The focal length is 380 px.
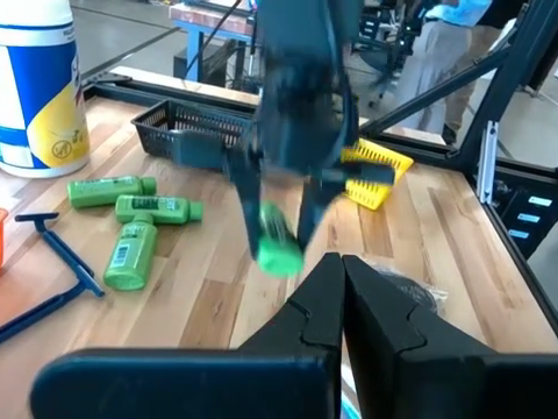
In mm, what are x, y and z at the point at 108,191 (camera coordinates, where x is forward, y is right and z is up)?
(466, -204, 22)

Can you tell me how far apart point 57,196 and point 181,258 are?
187mm

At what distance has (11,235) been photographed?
412mm

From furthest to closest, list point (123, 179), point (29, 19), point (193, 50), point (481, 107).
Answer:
point (193, 50), point (481, 107), point (123, 179), point (29, 19)

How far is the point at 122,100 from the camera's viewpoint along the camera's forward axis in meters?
0.74

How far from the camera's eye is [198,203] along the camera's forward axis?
0.47m

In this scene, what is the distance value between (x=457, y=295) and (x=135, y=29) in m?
5.13

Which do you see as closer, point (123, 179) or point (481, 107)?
point (123, 179)

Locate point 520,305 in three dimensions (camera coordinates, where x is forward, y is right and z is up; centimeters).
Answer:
(43.8, 29.6, -11.8)

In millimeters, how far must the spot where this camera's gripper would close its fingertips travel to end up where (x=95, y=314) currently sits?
311

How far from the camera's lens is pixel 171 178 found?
21.53 inches

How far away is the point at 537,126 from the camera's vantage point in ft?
11.57

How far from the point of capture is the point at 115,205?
0.48 meters

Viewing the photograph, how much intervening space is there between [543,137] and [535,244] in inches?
126.25

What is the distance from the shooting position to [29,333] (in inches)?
12.82

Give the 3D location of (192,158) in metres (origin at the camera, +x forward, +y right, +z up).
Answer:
(0.295, -0.066, 0.039)

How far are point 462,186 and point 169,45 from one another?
4322 mm

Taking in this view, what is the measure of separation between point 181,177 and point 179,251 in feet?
0.52

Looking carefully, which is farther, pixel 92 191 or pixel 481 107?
pixel 481 107

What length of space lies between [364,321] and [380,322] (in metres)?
0.01

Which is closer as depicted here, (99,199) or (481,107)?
(99,199)

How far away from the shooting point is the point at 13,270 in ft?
1.23

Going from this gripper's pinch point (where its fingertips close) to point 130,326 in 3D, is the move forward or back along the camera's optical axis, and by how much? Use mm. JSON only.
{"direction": "forward", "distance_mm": 236}

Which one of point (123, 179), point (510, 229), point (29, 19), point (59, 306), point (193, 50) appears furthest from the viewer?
point (193, 50)

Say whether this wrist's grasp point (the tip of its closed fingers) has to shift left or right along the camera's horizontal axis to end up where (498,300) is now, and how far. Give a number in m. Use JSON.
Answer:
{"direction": "right", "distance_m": 0.251}

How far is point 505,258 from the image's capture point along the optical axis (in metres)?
0.51

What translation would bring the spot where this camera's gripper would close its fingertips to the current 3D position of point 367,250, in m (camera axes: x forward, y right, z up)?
(0.373, 0.098, -0.034)
